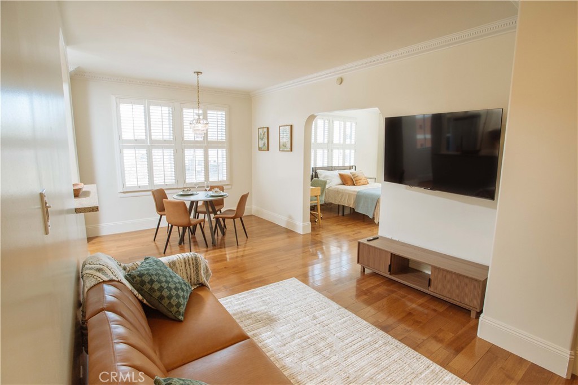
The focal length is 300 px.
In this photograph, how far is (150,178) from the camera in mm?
5414

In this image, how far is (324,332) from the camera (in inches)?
98.9

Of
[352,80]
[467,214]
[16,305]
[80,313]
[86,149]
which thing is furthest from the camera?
[86,149]

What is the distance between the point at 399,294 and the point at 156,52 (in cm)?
394

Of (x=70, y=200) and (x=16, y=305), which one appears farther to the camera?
(x=70, y=200)

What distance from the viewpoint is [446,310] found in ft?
9.39

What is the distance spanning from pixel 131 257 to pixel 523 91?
4.59m

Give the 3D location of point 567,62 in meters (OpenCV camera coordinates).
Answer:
(1.75, -0.81, 1.86)

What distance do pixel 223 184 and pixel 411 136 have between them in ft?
13.4

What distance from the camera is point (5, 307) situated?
47cm

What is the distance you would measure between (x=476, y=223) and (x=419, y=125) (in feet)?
3.74

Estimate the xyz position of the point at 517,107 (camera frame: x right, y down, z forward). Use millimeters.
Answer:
(1615, -601, 2094)

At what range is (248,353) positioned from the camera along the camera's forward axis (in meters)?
1.63

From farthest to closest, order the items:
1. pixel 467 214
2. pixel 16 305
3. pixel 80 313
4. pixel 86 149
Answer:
pixel 86 149, pixel 467 214, pixel 80 313, pixel 16 305

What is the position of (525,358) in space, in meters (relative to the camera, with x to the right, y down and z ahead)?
(1.76, 1.24, 2.22)

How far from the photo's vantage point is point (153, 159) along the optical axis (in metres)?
5.40

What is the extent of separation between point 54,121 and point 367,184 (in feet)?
21.4

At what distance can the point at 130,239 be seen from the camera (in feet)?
16.0

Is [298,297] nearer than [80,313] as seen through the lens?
No

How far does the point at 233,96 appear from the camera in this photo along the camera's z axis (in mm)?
6125

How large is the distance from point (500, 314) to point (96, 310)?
2745mm

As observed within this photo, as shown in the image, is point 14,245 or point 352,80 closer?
point 14,245

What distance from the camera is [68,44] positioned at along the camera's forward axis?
3287 mm
